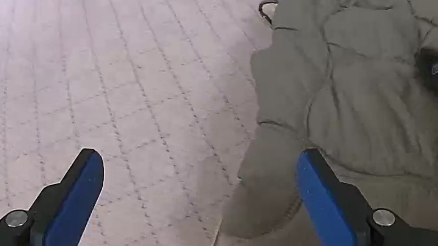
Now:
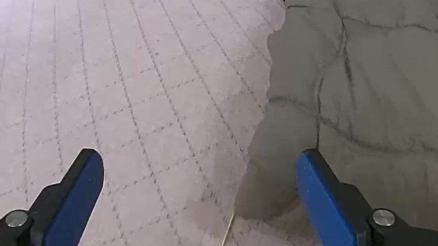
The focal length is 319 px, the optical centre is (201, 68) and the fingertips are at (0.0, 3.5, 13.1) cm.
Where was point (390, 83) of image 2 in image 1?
[373, 114]
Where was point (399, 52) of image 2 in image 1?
[382, 83]
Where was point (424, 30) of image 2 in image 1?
[406, 63]
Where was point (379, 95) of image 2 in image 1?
[364, 122]
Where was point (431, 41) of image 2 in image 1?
[412, 73]
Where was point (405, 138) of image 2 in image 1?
[387, 164]
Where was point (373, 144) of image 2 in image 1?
[358, 167]
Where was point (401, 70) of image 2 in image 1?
[383, 101]
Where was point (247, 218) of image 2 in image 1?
[230, 235]
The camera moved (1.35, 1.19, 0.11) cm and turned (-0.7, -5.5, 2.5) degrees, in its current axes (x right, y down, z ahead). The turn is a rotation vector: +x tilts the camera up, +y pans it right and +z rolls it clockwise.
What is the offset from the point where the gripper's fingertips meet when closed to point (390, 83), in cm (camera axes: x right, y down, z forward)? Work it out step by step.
Match in image 1: (373, 114)
Lens distortion: significant, but it mostly cancels in the depth
With the camera's turn undone = (373, 114) rotated by (0.7, 5.5, -2.5) degrees = (416, 104)
Disparity in x = 416 - 390 = 26 px
Pixels from centre = 416 - 201 = 215 px
Depth = (focal length · move right - pixels from centre · move ahead) / disparity = (319 · 1.35 - 215 · 0.11) / 26 = (430.65 - 23.65) / 26 = 407 / 26 = 15.7 cm
Right of the camera ≈ 10.7 cm
Down from the camera ≈ 0.8 cm
From the fingertips = (right, down, depth) - fingertips = (10.7, 0.8, 15.7) - (0.0, 3.5, 13.1) = (10.7, -2.7, 2.6) cm
Is that point where the fingertips would close? no
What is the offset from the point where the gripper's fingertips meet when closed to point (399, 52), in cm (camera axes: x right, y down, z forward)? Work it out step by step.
Match in image 1: (382, 83)
Lens distortion: too large to triangulate
Estimated depth ≈ 17.6 cm
Right of the camera ≈ 12.7 cm
Down from the camera ≈ -1.0 cm
From the fingertips = (right, down, depth) - fingertips = (12.7, -1.0, 17.6) - (0.0, 3.5, 13.1) = (12.7, -4.5, 4.5) cm
Is that point where the fingertips would close? no
